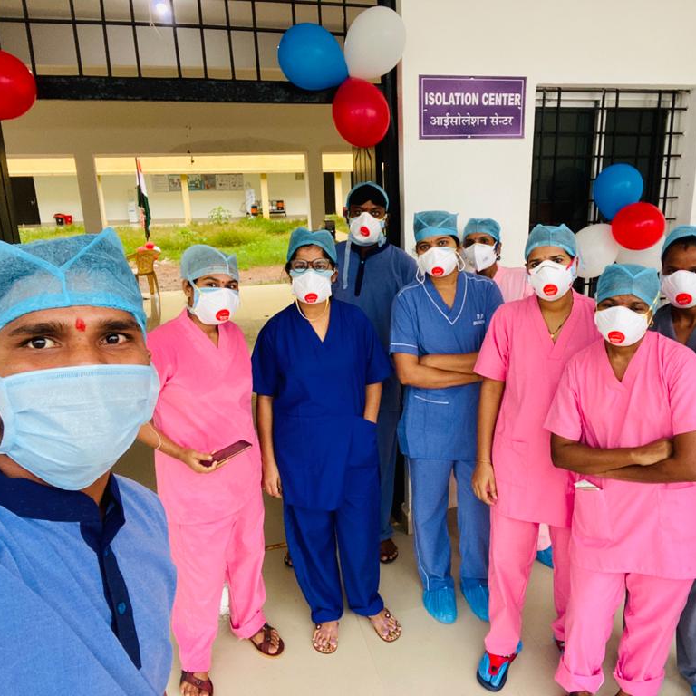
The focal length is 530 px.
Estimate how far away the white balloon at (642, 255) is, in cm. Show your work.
Endpoints: (617, 256), (660, 256)
Actual size ≈ 23.5 cm
Size in pixels = 660 − 617 = 43 px
Depth = focal length × actual size / size in pixels = 530 × 23.5 / 43 = 289.7 cm
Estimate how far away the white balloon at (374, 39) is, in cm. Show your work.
Endpoints: (375, 6), (375, 82)
Actual size ≈ 33.1 cm
Size in pixels = 82 − 6 = 76 px
Depth = focal length × actual size / size in pixels = 530 × 33.1 / 76 = 230.8 cm
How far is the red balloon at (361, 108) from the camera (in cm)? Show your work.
Endpoints: (358, 78), (358, 148)
Actual size ≈ 31.7 cm
Size in pixels = 148 − 78 = 70 px
Depth = focal length × actual size / size in pixels = 530 × 31.7 / 70 = 240.0 cm
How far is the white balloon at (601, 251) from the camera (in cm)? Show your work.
Endpoints: (597, 223), (597, 277)
Actual size ≈ 28.5 cm
Size in pixels = 277 − 223 = 54 px
Depth = focal length × actual size / size in pixels = 530 × 28.5 / 54 = 279.7 cm
